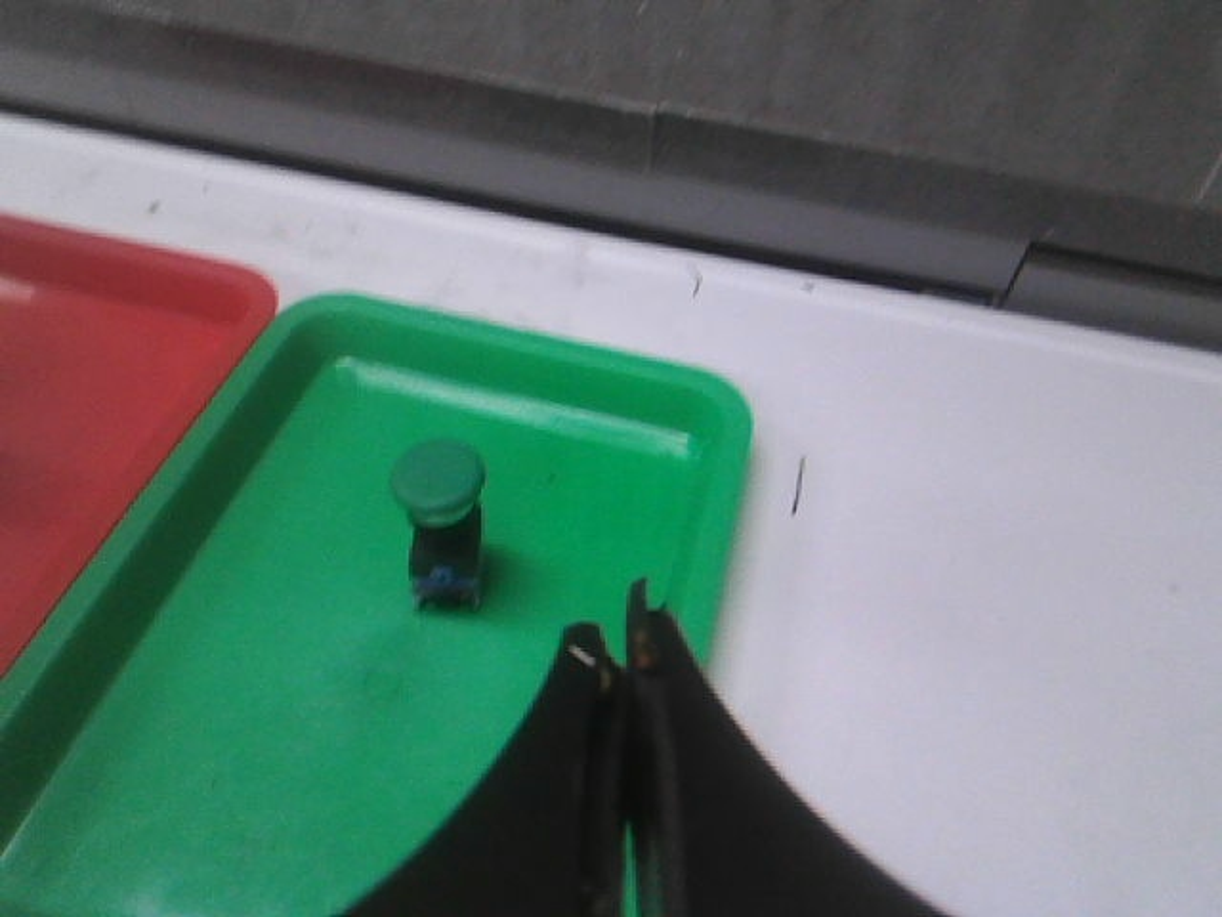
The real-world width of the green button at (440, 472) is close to 0.04 m.
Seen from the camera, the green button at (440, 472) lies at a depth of 0.38 m.
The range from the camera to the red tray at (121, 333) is 0.53 m.
